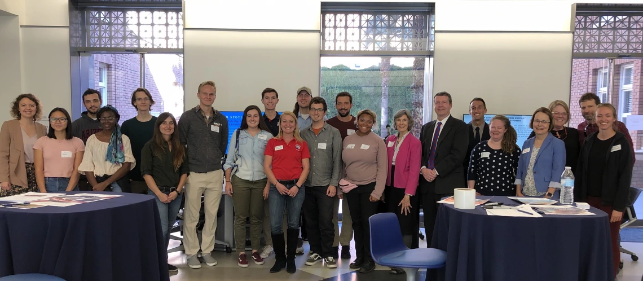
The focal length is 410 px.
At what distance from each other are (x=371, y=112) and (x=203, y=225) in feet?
6.91

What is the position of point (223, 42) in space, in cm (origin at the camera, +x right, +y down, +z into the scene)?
(-130, -130, 541)

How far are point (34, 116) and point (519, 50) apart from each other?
18.1ft

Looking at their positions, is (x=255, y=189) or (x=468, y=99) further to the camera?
(x=468, y=99)

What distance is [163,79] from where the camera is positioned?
5844mm

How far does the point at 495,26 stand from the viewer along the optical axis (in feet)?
17.7

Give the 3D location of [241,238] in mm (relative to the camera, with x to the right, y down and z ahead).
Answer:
(-739, 899, 3770)

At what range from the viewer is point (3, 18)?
209 inches

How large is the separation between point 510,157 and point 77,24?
18.5 feet

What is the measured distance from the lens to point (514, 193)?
3.26 meters

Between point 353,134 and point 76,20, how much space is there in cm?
437

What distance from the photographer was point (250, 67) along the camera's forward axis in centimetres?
545

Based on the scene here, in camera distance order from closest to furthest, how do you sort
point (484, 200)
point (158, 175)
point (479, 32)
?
1. point (484, 200)
2. point (158, 175)
3. point (479, 32)

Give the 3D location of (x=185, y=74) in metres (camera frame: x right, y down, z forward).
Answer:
(-1.79, -0.86, 5.38)

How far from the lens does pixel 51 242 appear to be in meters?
2.17

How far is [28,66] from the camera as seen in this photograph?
17.9ft

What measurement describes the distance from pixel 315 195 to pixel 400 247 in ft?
3.64

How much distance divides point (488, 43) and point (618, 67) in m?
1.88

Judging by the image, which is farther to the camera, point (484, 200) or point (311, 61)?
point (311, 61)

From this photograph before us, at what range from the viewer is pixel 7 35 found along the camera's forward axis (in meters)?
5.34

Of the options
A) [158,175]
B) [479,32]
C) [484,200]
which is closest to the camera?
[484,200]

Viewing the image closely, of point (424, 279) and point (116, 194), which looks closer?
point (116, 194)

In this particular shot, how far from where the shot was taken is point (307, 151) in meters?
3.54
